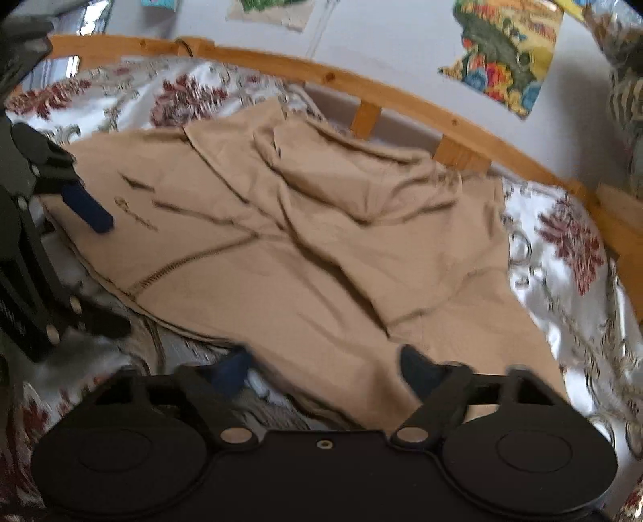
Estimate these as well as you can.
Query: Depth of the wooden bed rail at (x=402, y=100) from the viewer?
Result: Around 0.530 metres
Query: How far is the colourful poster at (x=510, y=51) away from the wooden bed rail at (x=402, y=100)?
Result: Around 0.312 metres
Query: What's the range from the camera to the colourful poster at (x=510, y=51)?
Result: Around 0.437 metres
